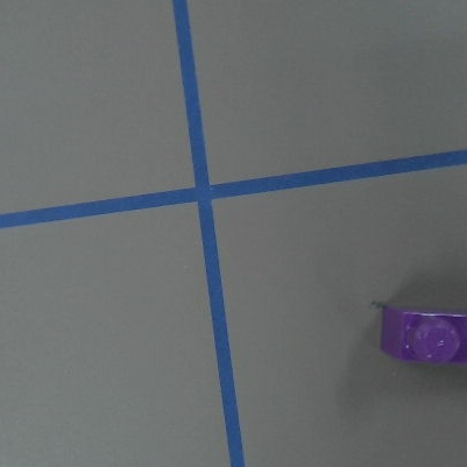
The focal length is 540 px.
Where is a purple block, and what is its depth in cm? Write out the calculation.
Position in the image: (424, 335)
Endpoints: (458, 364), (462, 312)
Size in the image = √((462 - 458)² + (364 - 312)²) = 52 px
True size ≈ 3.2 cm
Depth = focal length × true size / size in the image = 540 × 3.2 / 52 = 33.2 cm
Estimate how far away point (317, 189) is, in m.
0.371
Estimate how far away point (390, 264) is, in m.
0.369
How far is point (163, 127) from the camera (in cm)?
37.7
